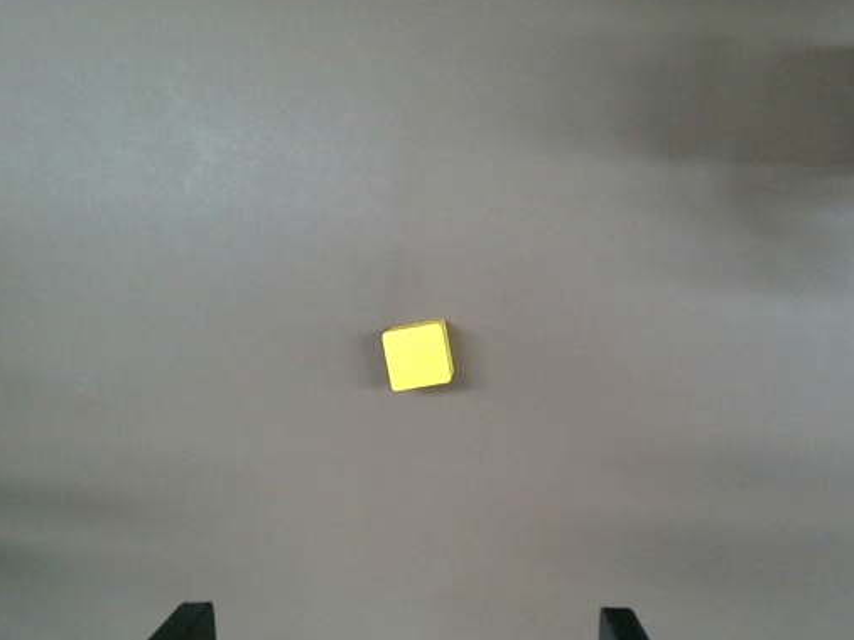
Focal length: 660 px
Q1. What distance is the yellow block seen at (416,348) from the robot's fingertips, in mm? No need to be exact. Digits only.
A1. 377

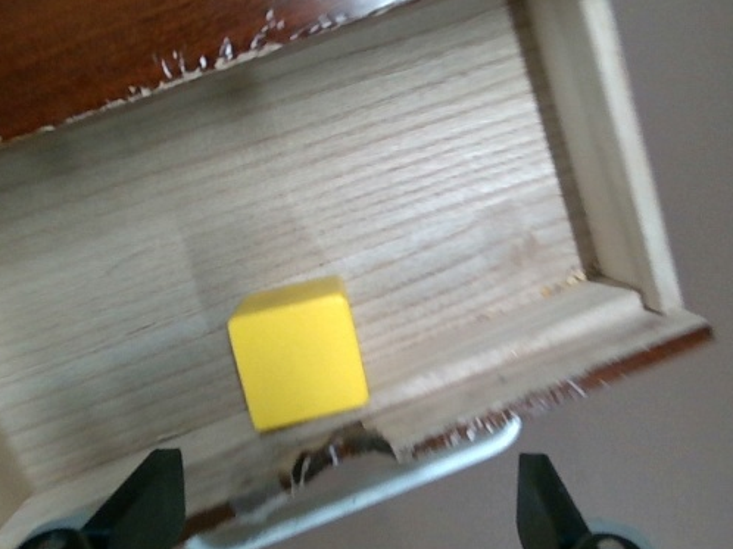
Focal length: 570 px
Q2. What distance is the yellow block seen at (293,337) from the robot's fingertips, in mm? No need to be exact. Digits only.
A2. 75

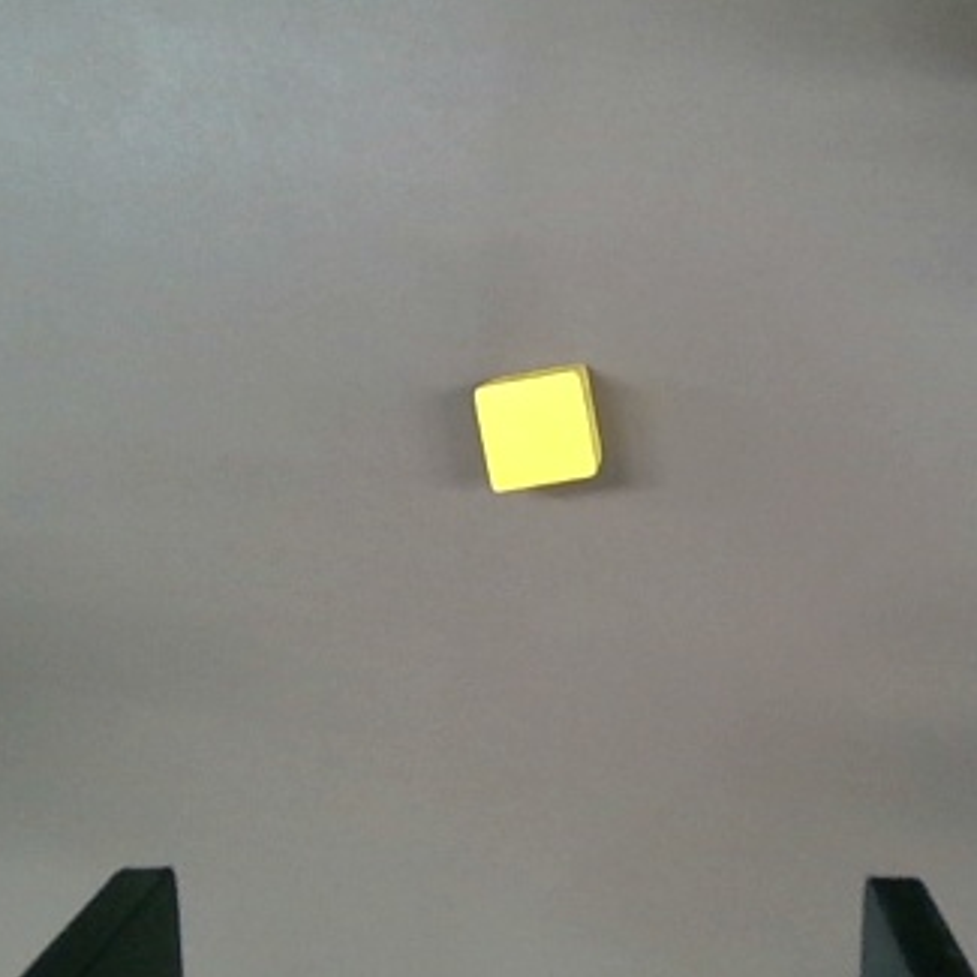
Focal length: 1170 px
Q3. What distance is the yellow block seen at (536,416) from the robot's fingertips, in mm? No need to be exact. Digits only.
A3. 377

